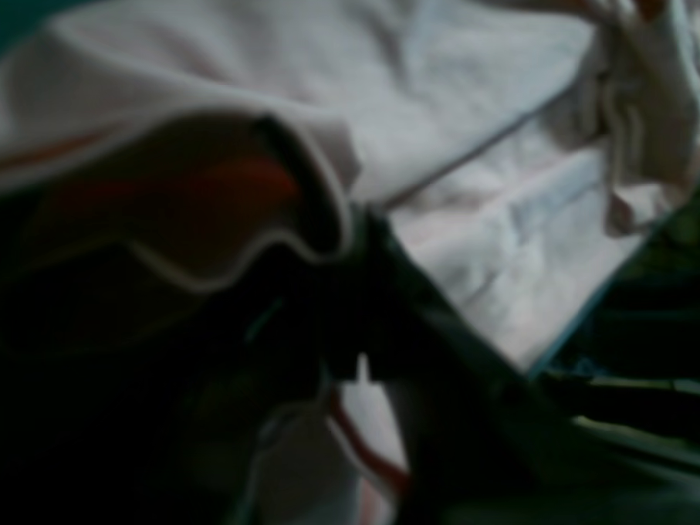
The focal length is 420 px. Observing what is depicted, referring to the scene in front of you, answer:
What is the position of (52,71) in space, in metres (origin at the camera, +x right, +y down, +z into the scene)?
(-0.079, -0.051, 0.109)

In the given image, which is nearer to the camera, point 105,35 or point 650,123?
point 105,35

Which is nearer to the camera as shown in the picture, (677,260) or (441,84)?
(441,84)

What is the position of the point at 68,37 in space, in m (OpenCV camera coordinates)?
(-0.079, -0.063, 0.115)

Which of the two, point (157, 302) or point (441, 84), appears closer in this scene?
point (157, 302)

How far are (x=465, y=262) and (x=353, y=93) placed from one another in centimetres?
9.9

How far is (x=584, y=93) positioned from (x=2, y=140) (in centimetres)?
32.9

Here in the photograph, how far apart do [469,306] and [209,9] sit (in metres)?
0.176

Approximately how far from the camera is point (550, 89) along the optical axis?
0.836 ft

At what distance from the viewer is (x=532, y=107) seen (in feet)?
0.805

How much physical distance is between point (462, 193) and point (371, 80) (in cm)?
7.8

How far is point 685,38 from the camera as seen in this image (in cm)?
33.3

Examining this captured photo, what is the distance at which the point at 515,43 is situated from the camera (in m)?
0.236

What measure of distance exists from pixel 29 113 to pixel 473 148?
0.621ft

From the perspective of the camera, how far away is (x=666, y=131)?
34.6cm

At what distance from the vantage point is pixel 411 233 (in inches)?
7.94

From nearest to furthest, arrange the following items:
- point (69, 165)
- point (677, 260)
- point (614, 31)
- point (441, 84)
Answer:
point (69, 165)
point (441, 84)
point (614, 31)
point (677, 260)

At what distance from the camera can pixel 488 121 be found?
0.222 meters

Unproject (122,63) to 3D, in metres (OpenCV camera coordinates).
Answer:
(-0.064, -0.056, 0.117)

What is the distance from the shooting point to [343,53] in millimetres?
175

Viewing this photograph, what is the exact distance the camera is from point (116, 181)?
113 millimetres

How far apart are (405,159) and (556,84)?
13.7 cm

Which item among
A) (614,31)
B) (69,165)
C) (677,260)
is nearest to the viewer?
(69,165)
